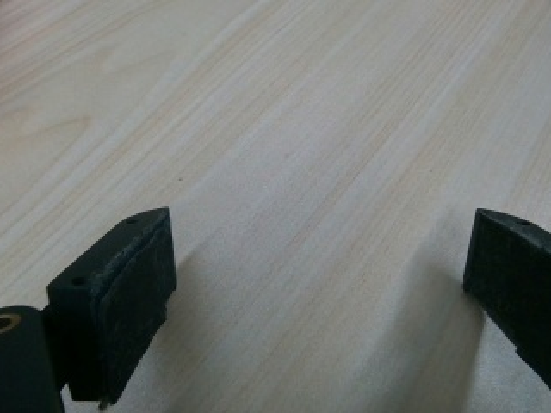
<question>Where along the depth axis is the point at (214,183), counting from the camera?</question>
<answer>about 119 mm</answer>
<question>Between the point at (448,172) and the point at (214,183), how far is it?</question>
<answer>about 75 mm</answer>
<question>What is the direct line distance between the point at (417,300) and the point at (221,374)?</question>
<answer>about 55 mm</answer>
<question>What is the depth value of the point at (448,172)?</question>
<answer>about 119 mm</answer>
